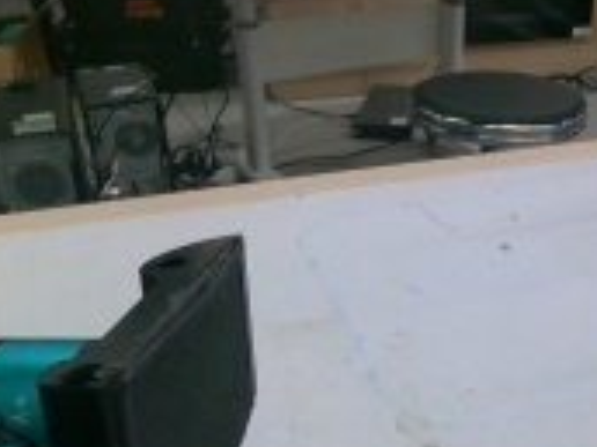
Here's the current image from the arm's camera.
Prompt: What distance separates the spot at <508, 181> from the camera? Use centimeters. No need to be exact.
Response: 42 centimeters.

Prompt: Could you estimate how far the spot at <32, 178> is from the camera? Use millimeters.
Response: 1439 millimeters.

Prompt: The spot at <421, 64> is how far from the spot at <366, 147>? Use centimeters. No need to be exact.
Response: 51 centimeters.

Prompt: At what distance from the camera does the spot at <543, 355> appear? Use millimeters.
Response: 279 millimeters.

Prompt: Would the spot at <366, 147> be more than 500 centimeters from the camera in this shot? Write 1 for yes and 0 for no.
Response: 0

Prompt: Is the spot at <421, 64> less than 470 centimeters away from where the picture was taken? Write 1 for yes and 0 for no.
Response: 1

